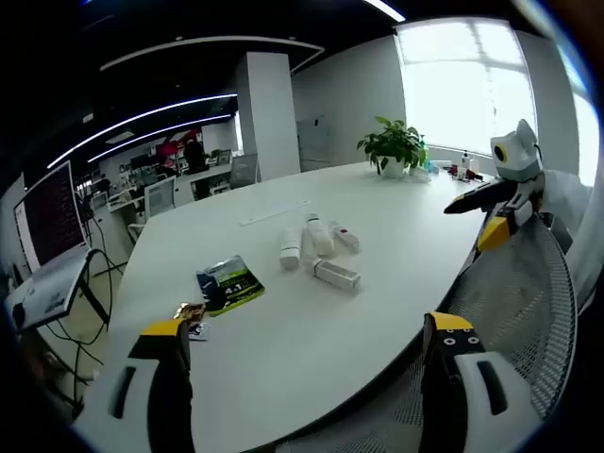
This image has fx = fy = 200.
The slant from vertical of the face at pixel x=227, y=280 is 89 deg.
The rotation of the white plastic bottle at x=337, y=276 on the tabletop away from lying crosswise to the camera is 47 deg.
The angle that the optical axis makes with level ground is 25 deg.
